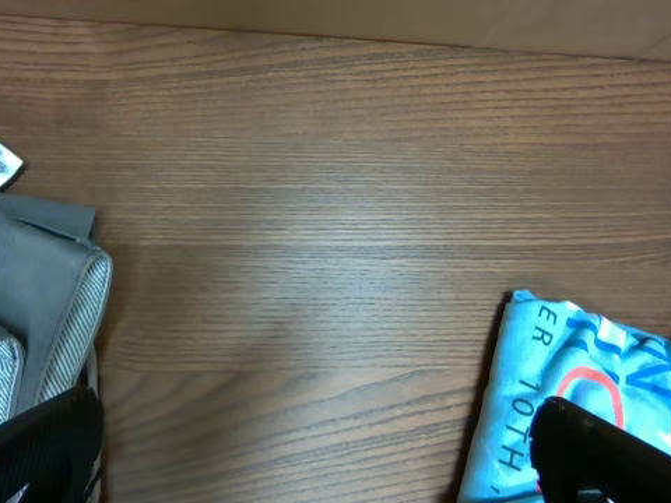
I need the actual distance from pixel (415, 472) to pixel (435, 229), not the on-screen one. Give it in cm. A rough figure will do. Spell it out.

eighteen centimetres

Looking at this photo, what's the depth of pixel (435, 229) (cm)? A rough figure will do. Spell it out.

thirty-five centimetres

Can you tell how far pixel (62, 185) is from the camera (cm)? A rough figure will do. Spell it out.

thirty-one centimetres

Give the depth of pixel (403, 42) relative to the camera. Give it in cm. A rough figure will do. Spell it out.

thirty-six centimetres

I want to know how far pixel (160, 227) is from the camera. Give it in cm. A rough figure will do. Spell it out.

thirty-two centimetres

